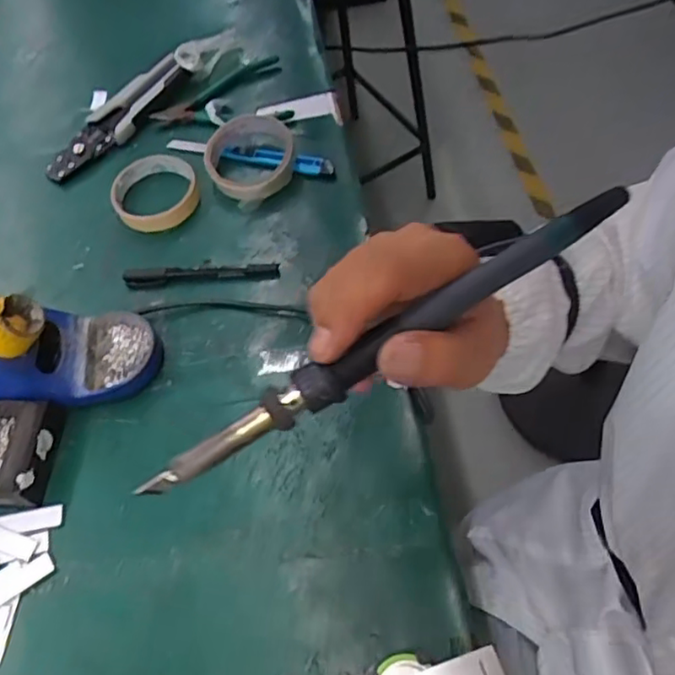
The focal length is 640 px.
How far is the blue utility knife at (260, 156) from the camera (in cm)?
64.4
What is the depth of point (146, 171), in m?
0.61
